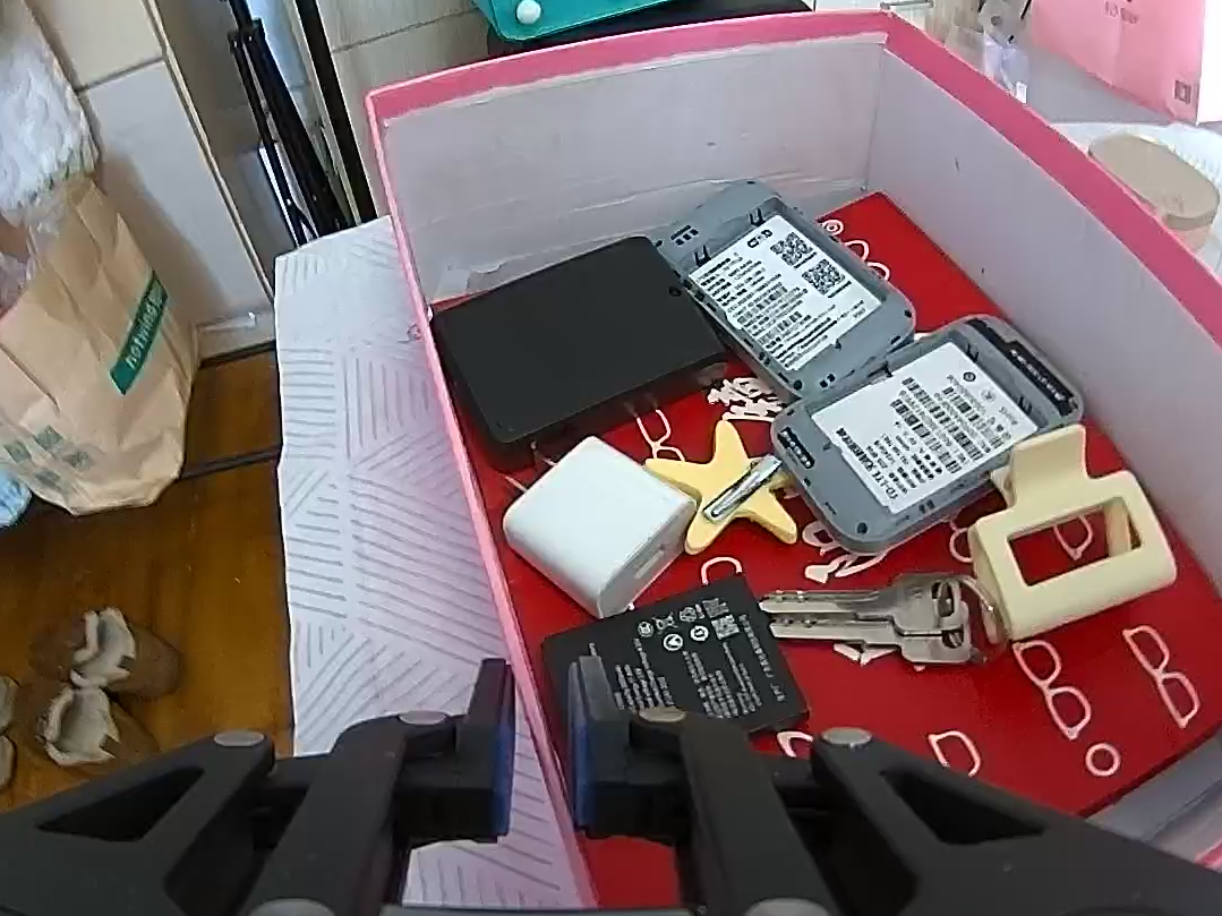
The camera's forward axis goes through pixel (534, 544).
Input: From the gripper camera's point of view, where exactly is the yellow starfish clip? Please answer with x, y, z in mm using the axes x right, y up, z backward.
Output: (52, 0, -254)
